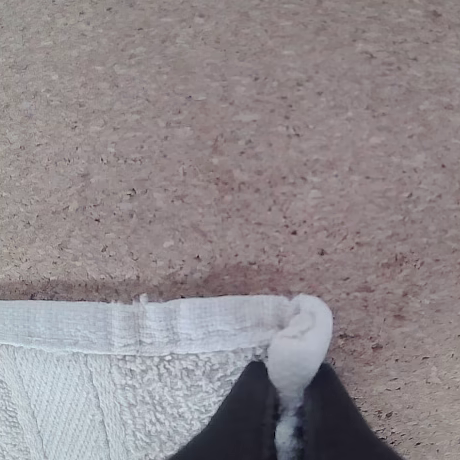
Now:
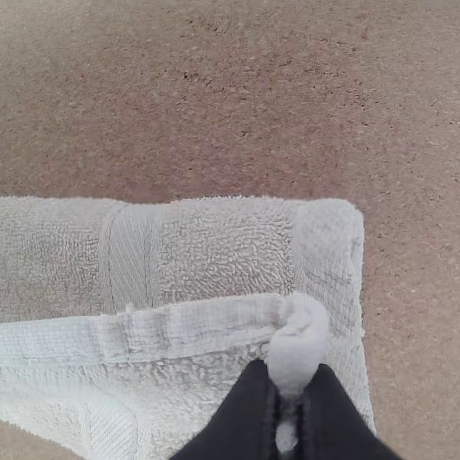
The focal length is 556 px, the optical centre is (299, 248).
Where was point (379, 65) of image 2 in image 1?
[427, 376]
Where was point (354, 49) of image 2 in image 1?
[375, 350]
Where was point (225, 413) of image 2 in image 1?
on the gripper
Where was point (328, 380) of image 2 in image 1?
on the gripper
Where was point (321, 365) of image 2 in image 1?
on the gripper
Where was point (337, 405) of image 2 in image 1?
on the gripper
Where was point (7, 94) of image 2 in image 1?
out of view
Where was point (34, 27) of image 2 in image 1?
out of view
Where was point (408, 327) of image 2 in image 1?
out of view
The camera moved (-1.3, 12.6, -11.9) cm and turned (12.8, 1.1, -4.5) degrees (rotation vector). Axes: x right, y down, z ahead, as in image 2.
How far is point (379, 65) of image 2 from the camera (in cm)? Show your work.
In image 1: (427, 376)
Lens distortion: too large to triangulate
Depth ~ 21.5 cm
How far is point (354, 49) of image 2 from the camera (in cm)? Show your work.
In image 1: (375, 350)
Lens distortion: too large to triangulate
Depth ~ 21.5 cm
